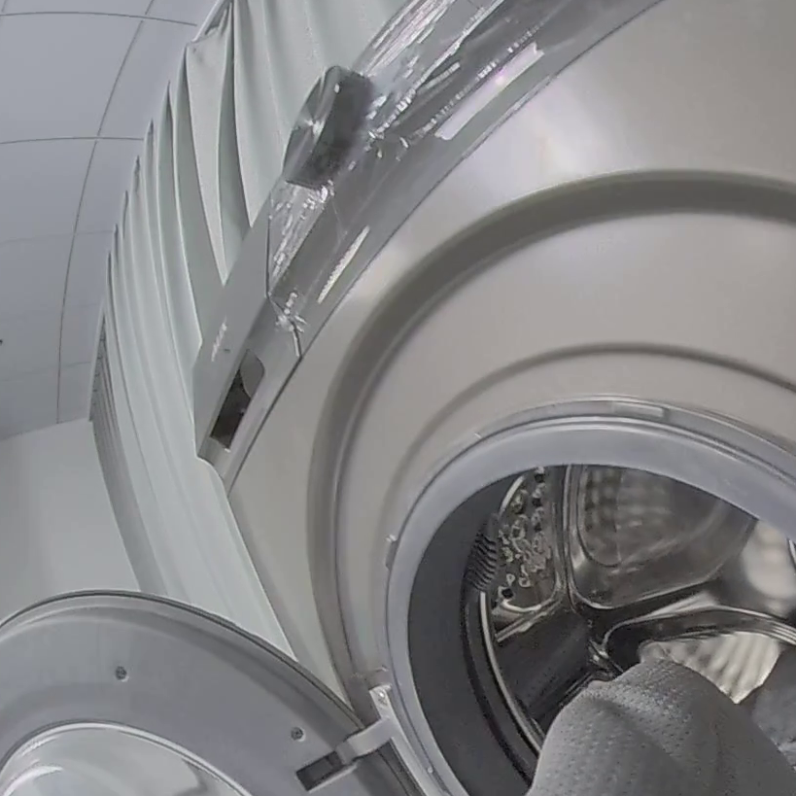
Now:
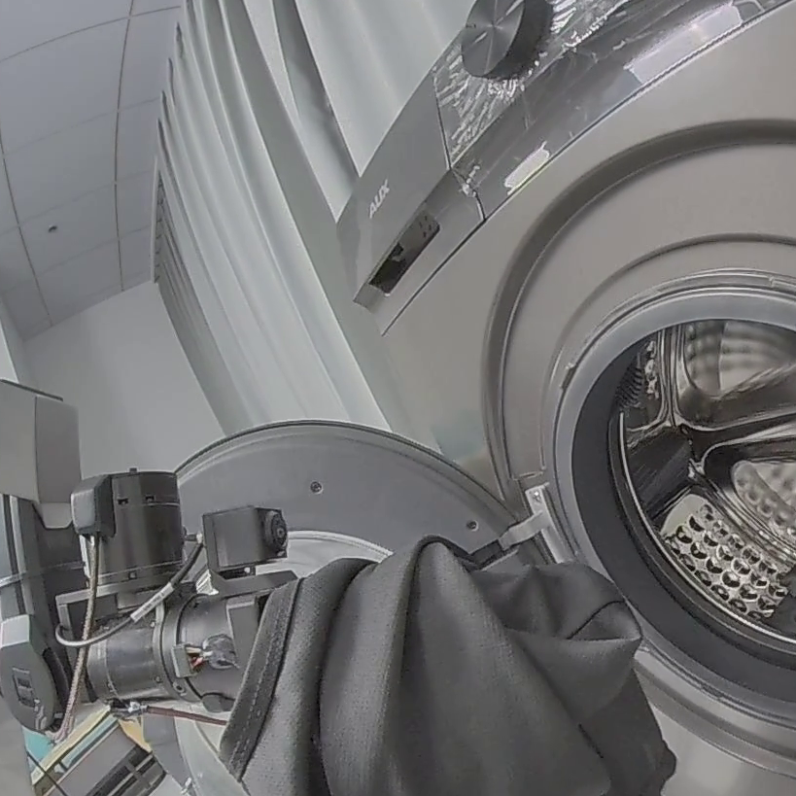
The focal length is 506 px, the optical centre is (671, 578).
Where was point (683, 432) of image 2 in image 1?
[581, 610]
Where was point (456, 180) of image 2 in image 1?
[274, 310]
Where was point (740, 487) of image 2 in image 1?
[647, 670]
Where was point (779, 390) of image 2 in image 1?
[684, 557]
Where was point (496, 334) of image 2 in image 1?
[322, 498]
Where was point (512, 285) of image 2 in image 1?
[334, 436]
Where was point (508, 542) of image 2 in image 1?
[348, 755]
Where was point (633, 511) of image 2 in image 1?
[503, 710]
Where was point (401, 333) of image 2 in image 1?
[242, 494]
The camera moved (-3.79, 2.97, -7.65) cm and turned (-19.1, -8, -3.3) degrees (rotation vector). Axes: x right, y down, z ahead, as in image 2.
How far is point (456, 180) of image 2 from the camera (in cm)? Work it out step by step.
In image 1: (274, 310)
Lens distortion: too large to triangulate
Depth by eye: about 25.3 cm
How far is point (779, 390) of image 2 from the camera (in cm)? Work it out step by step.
In image 1: (684, 557)
Lens distortion: too large to triangulate
Depth by eye: about 54.5 cm
